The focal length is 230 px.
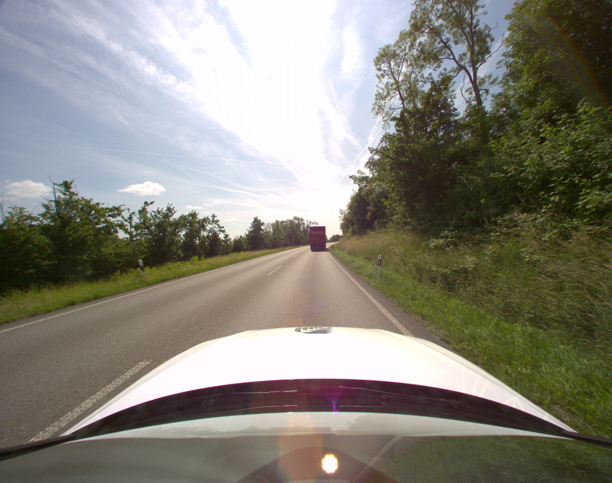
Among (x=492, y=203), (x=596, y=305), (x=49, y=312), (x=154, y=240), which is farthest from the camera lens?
(x=154, y=240)

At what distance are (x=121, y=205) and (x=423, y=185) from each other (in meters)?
27.1

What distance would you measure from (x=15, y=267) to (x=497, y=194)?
26419 mm

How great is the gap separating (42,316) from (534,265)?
1127 cm

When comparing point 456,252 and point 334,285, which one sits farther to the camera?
point 456,252

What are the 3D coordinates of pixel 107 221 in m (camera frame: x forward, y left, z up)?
(19.96, 17.73, 1.58)

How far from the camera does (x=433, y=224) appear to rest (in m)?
11.5

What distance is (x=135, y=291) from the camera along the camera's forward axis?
26.1 ft

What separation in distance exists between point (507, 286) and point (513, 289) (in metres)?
0.23

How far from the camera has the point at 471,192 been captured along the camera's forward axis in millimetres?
10387

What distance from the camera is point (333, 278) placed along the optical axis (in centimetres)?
929

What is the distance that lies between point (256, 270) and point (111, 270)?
17.9 metres

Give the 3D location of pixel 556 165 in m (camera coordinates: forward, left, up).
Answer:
(6.42, -6.90, 2.08)

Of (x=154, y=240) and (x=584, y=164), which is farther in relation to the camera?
(x=154, y=240)

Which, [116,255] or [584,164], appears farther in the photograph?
[116,255]

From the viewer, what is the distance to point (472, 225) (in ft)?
31.4

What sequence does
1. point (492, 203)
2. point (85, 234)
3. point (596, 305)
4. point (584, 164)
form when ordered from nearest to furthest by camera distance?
point (596, 305) < point (584, 164) < point (492, 203) < point (85, 234)

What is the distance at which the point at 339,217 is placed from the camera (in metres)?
45.4

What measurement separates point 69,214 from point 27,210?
2.35 m

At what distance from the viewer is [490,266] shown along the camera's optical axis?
6.05m

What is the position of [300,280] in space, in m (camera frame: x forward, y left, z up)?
(8.93, 0.38, -1.57)

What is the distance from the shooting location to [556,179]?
6396 mm

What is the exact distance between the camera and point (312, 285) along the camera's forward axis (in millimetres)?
8051
